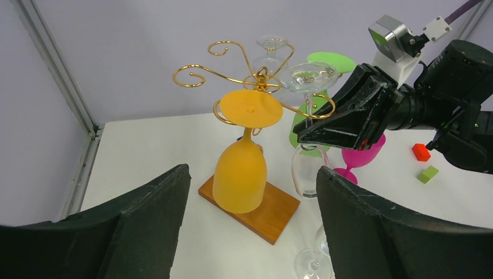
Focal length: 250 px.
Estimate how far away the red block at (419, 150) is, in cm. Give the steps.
Actual size ≈ 5.6 cm
Opposite edges: (415, 144), (426, 161)
Size in the image = √((426 − 415)² + (161 − 144)²) = 20 px
Distance = focal length × actual size ÷ size in the image = 250 × 5.6 ÷ 20 = 70.0 cm
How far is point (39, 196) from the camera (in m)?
0.527
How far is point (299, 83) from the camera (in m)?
0.288
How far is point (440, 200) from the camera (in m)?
0.637
